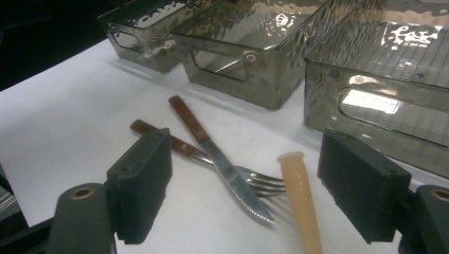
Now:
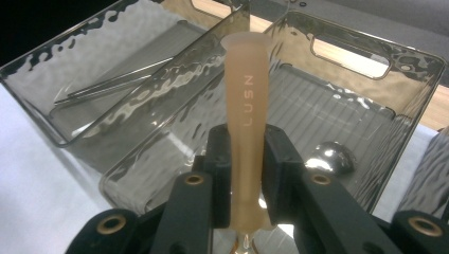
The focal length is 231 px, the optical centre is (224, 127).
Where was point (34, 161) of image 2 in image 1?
[112, 76]
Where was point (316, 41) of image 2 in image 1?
out of view
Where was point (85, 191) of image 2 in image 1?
[149, 81]
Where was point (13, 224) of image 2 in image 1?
[105, 99]
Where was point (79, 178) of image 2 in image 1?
[144, 77]
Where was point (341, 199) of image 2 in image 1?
on the gripper
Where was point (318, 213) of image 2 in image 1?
on the gripper
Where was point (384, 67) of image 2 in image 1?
out of view
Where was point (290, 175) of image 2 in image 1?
on the gripper
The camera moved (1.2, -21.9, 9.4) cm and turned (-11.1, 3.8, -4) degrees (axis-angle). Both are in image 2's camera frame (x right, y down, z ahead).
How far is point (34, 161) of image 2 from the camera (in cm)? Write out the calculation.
Same point in image 1: (112, 76)
Lens distortion: small
Corrected for the turn = (112, 76) rotated by (11.1, -3.8, 4) degrees = (90, 14)
Parallax in y = 14 − 161 = -147 px
Pixels from centre = 14 − 127 = -113 px
Depth = (focal length × move down − pixels from centre × move ahead) ÷ parallax = (231 × (-21.9) − (-113) × 9.4) ÷ (-147) = (-5058.9 − (-1062.2)) ÷ (-147) = -3996.7 ÷ (-147) = 27.2 cm
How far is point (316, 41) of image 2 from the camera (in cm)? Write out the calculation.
Same point in image 1: out of view, so can't triangulate
Estimated depth ≈ 27.3 cm
